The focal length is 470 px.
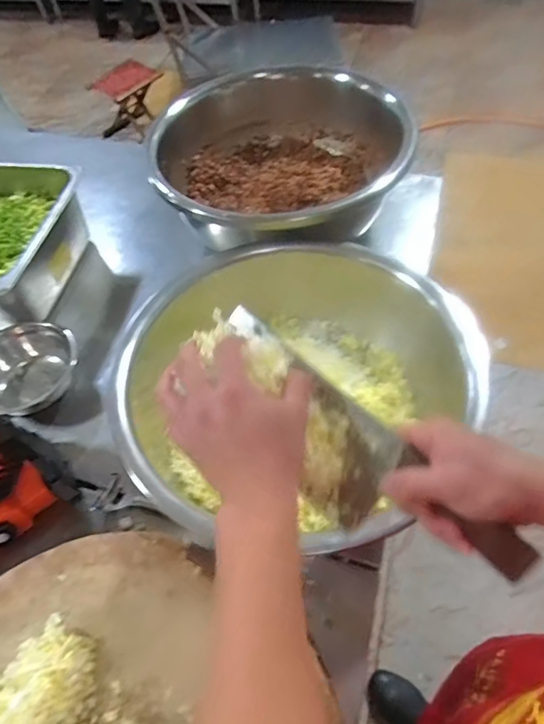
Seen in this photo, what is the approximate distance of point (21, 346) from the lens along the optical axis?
0.726 meters

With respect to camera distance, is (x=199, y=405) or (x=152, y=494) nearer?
(x=199, y=405)

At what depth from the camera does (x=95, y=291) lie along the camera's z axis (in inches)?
35.44

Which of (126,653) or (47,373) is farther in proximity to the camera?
(47,373)

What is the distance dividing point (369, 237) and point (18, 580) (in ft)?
2.506

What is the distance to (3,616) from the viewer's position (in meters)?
0.508

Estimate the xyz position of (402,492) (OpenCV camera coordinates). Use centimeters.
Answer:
(10.1, 10.1, 36.5)

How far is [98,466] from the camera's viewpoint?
66.3 centimetres

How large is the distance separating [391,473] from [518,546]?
0.104 meters

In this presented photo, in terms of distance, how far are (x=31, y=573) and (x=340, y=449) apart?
387mm

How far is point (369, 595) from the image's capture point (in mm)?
558

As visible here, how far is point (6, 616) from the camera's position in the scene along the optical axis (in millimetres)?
508

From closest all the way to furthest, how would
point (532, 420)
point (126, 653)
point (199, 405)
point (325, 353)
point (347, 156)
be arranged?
point (199, 405) < point (126, 653) < point (325, 353) < point (347, 156) < point (532, 420)

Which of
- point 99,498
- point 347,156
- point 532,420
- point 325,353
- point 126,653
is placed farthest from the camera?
point 532,420

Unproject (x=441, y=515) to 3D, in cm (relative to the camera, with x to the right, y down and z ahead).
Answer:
(13.0, 11.7, 36.3)

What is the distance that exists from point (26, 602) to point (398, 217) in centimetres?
86.4

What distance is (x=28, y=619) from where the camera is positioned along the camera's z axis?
1.647 ft

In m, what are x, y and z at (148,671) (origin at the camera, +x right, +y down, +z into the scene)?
(-0.122, 0.307, 0.470)

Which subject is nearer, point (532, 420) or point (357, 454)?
point (357, 454)

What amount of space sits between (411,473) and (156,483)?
283 mm

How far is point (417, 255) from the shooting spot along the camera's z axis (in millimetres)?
971

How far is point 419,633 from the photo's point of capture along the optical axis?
3.976 feet

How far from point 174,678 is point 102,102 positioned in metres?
2.720
